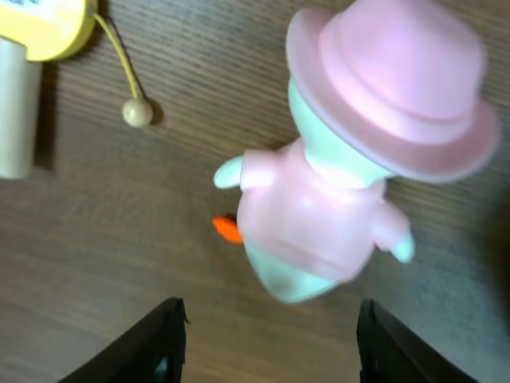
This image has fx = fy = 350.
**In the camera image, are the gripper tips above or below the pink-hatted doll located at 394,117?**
below

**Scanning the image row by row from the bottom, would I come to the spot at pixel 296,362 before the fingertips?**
yes

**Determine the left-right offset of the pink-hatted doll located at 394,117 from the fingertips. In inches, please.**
right: 1.3 in

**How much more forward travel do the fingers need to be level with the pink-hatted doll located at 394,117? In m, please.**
0.019 m

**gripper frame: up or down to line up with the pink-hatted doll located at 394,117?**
up

